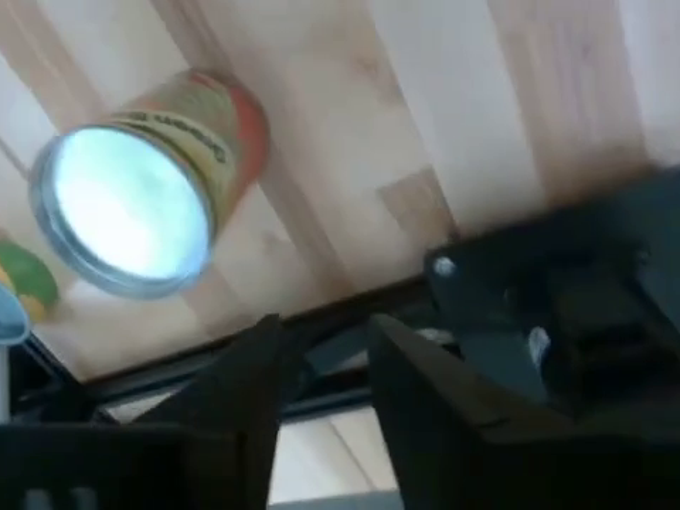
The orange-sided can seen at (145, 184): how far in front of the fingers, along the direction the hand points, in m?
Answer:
The orange-sided can seen at (145, 184) is 0.052 meters ahead.
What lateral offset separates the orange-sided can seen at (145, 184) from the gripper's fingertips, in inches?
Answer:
2.2 inches to the left or so.
